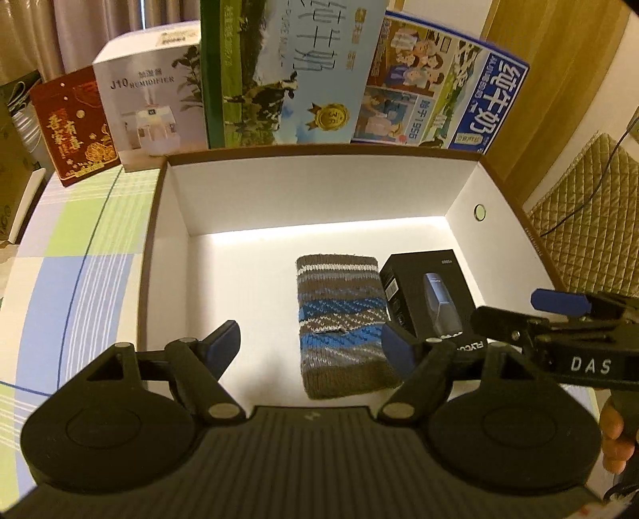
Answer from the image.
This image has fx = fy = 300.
| camera range to pixel <315, 202> (m) | 0.312 |
| pixel <243, 84> z-depth (m) | 0.300 |
| pixel <423, 282> distance from lens (m) | 0.271 |
| distance from camera to pixel <288, 396> (m) | 0.240 |
| pixel <296, 35> depth (from camera) (m) | 0.259 |
| nearer the camera, pixel <106, 194> or pixel <97, 267> | pixel <97, 267> |
| point-to-point distance pixel <315, 202>–pixel <97, 267> (m) | 0.262 |
| distance pixel <288, 396> to pixel <243, 84> (m) | 0.332 |
